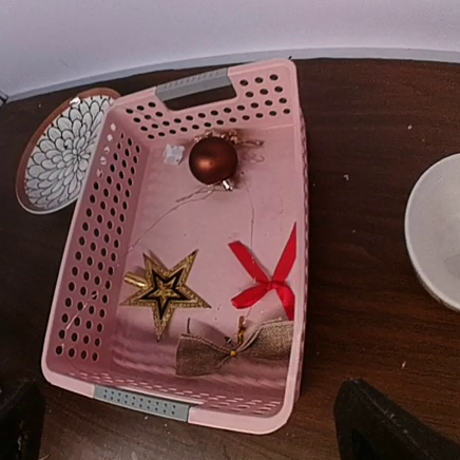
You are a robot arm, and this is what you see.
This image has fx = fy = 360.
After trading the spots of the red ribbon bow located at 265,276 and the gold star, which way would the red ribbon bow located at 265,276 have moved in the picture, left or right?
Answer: Left.
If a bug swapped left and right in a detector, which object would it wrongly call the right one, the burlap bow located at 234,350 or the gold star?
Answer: The gold star.
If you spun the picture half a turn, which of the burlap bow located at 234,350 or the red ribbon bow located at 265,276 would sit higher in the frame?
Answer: The burlap bow.
